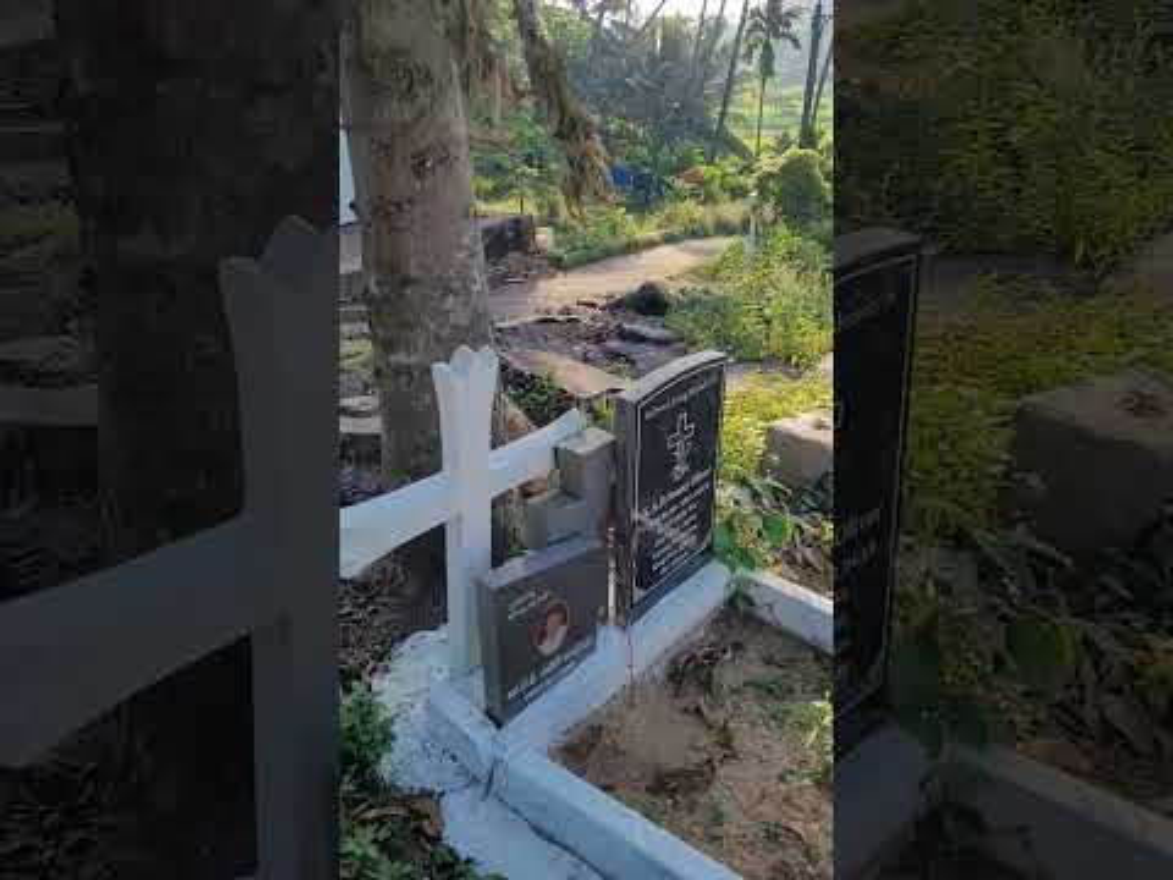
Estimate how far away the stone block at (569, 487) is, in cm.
284.4
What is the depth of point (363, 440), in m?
4.242
